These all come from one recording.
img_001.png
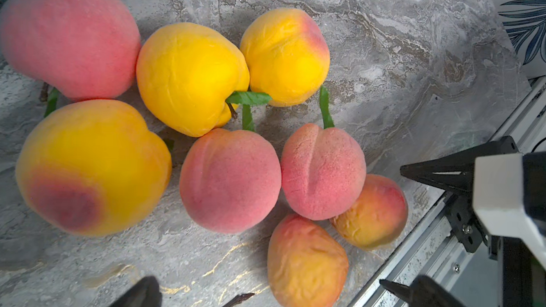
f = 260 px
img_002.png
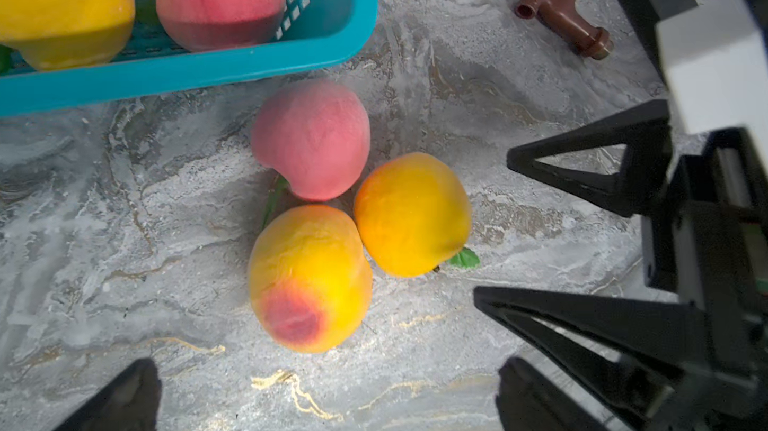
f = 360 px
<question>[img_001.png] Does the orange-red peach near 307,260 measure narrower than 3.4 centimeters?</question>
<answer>no</answer>
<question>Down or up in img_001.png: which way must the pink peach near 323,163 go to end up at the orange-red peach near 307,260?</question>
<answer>down</answer>
